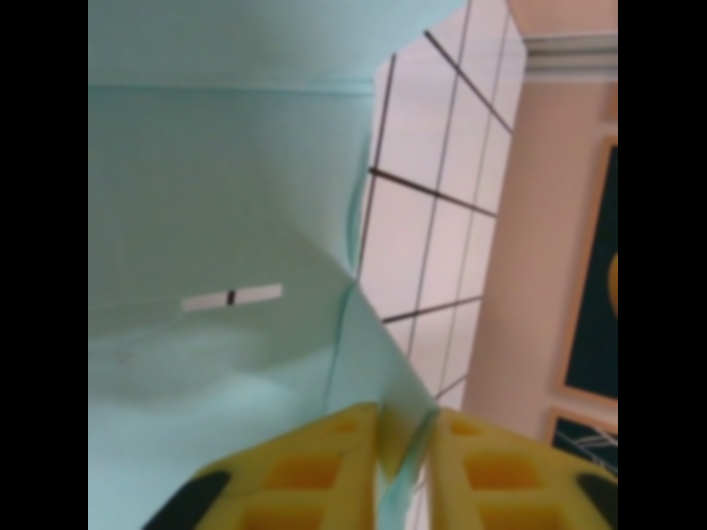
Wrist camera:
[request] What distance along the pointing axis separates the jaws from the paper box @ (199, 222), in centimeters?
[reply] ~7.9 centimetres
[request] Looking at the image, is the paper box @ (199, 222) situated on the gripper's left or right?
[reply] left
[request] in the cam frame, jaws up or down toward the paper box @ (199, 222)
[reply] up
